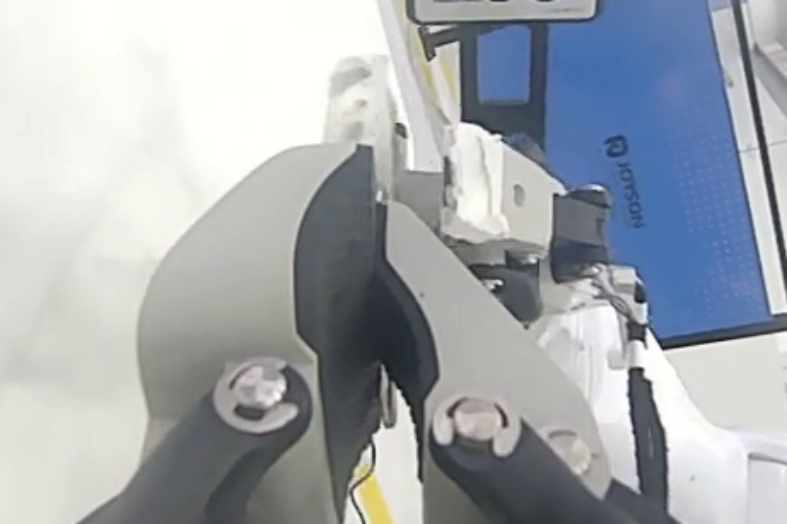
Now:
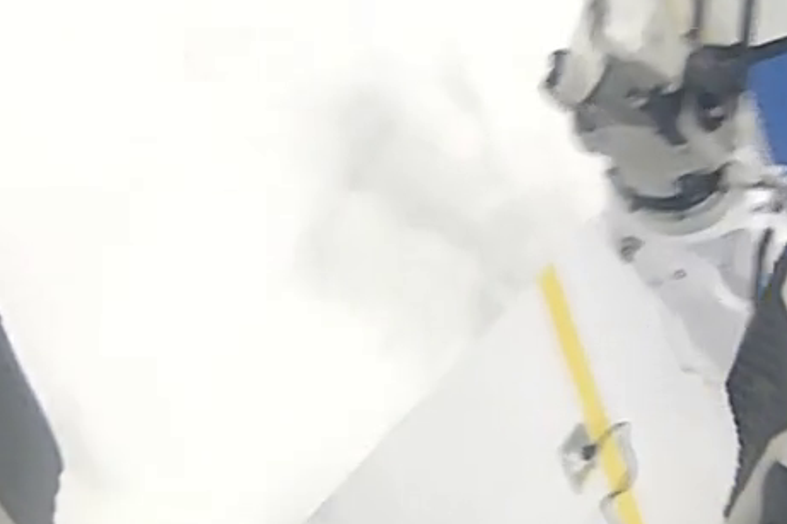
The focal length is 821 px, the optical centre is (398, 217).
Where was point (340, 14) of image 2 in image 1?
[42, 34]
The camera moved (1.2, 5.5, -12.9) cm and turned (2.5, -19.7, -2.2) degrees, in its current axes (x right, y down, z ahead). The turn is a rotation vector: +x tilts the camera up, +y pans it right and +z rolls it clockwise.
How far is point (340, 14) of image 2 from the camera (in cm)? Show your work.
Same point in image 1: (42, 34)
Lens distortion: small
With the camera's turn undone = (42, 34) rotated by (-2.5, 19.7, 2.2) degrees = (352, 77)
Disparity in y = 77 - 14 = 63 px
Pixels from centre = 77 - 217 = -140 px
Depth = (focal length * move down - pixels from centre * move ahead) / disparity = (821 * 5.5 - (-140) * (-12.9)) / 63 = (4515.5 - 1806) / 63 = 2709.5 / 63 = 43.0 cm
